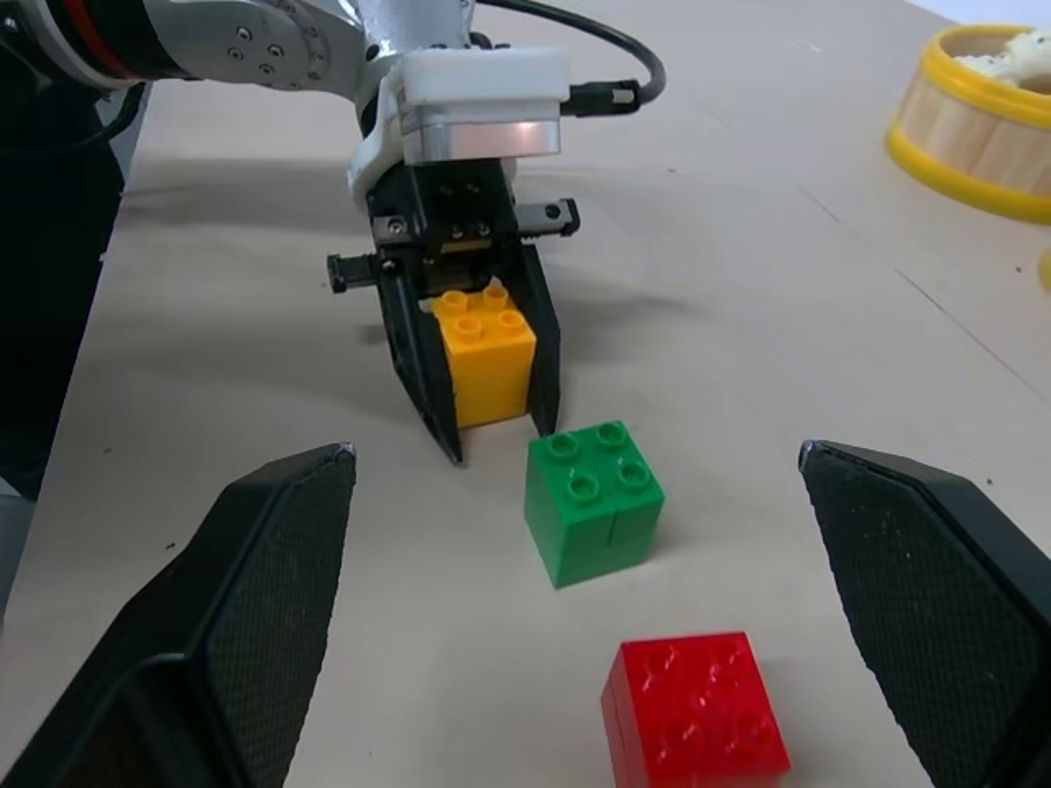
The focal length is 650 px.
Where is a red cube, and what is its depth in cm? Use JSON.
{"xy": [693, 711], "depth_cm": 14.1}
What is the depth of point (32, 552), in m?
0.196
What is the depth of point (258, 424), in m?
0.234
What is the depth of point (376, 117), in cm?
23.8
